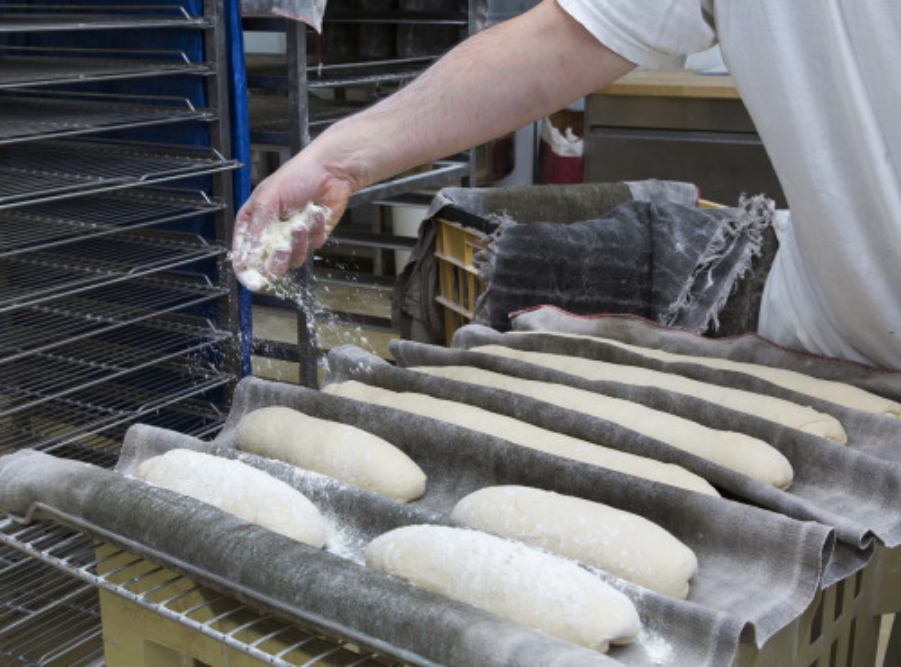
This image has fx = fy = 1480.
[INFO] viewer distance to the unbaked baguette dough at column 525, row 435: 1.8 metres
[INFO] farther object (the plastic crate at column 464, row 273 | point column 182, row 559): The plastic crate at column 464, row 273
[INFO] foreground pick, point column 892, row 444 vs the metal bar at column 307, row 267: Point column 892, row 444
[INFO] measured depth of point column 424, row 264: 2.6 metres
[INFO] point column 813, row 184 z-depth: 1.7 metres
